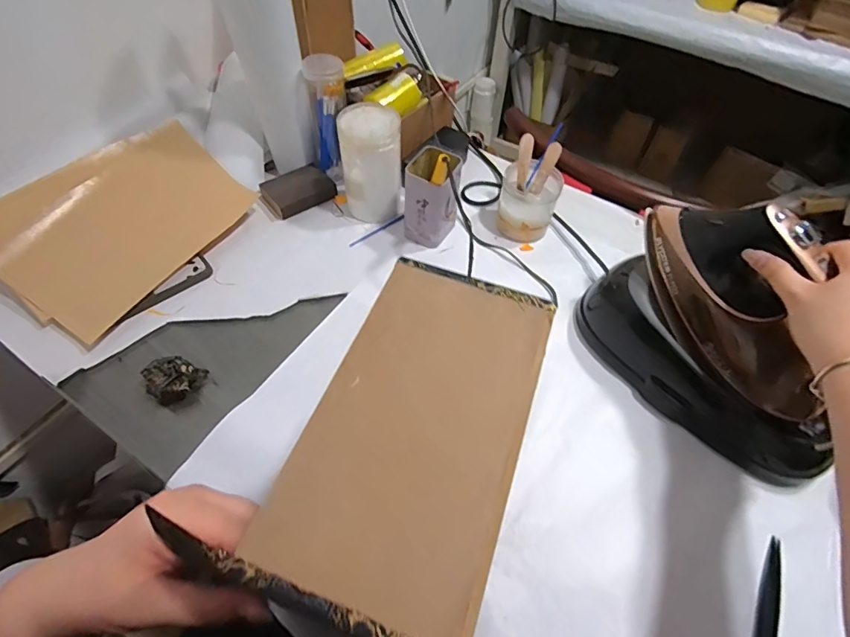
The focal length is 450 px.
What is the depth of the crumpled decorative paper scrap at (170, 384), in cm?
52.0
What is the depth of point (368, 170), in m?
0.62
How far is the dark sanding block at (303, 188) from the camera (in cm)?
71.2
